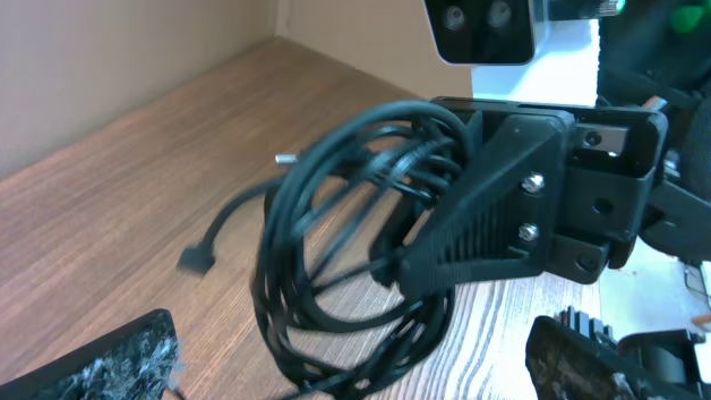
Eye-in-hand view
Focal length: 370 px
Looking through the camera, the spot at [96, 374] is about 6.7 centimeters away.
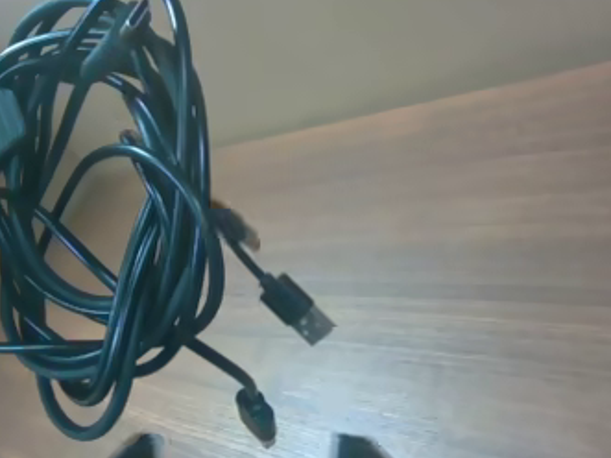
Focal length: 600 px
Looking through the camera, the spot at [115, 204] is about 91.5 centimeters away.
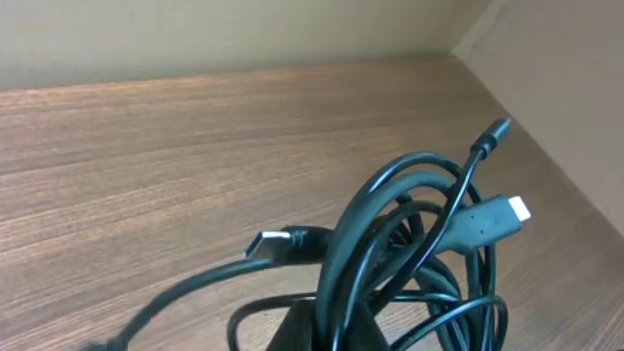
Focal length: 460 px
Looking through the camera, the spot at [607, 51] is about 70.6 centimeters away.
